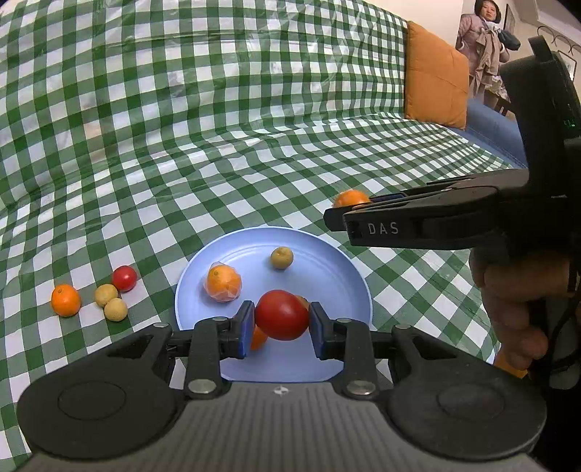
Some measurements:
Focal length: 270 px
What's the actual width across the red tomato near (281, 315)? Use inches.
~1.2in.

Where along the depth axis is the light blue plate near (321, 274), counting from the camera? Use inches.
~12.5in.

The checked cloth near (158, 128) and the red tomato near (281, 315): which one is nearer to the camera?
The red tomato.

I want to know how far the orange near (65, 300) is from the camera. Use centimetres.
~22.5cm.

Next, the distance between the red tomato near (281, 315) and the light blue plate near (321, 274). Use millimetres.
~185mm.

